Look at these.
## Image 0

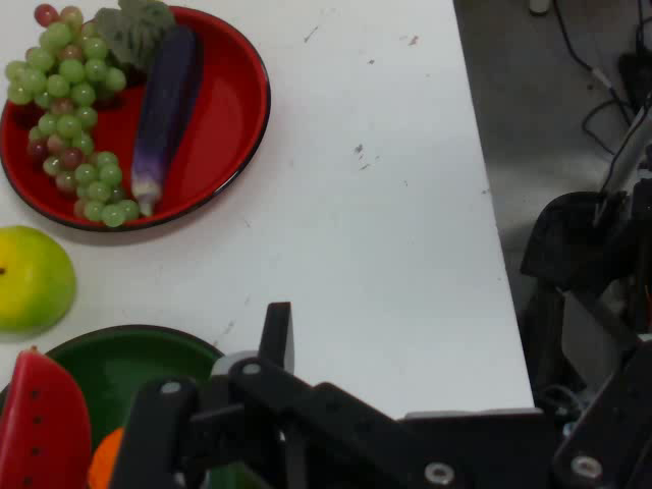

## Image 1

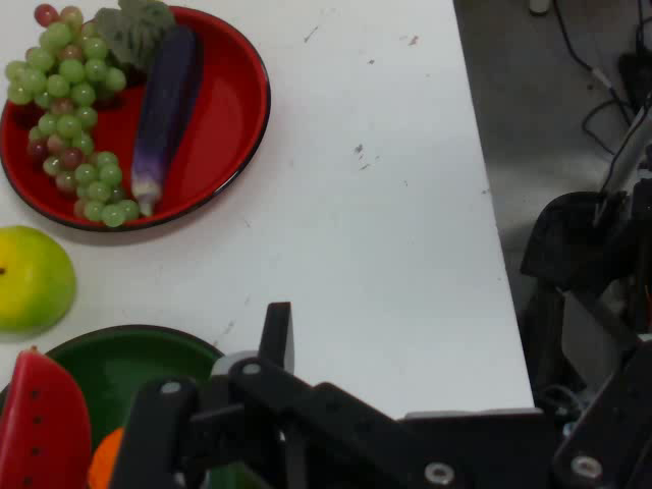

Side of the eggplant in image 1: left.
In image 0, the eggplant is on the left.
